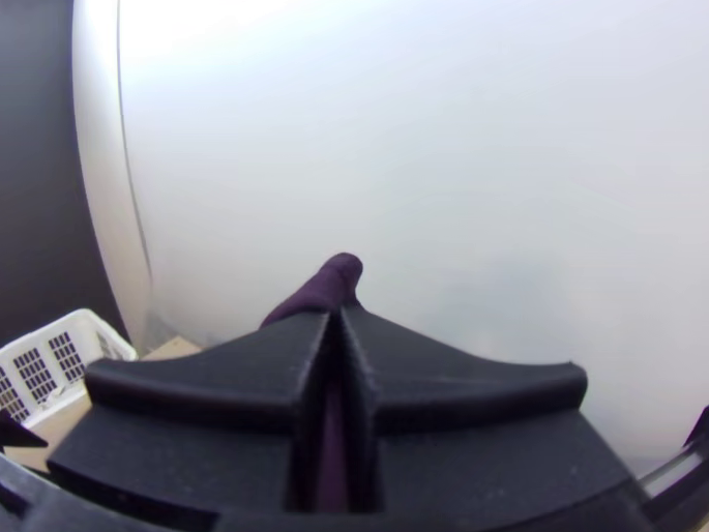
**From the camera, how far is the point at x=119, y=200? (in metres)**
The camera's distance to the point at x=119, y=200 comes out to 1.031m.

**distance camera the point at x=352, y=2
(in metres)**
The camera's distance to the point at x=352, y=2 comes out to 0.426m.

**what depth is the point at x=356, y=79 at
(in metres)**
The range from the camera to the point at x=356, y=79 is 0.478m.

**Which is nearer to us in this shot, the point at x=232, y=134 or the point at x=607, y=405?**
Of the two, the point at x=232, y=134 and the point at x=607, y=405, the one nearest the camera is the point at x=607, y=405.

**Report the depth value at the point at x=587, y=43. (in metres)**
The point at x=587, y=43 lies at roughly 0.303m from the camera.

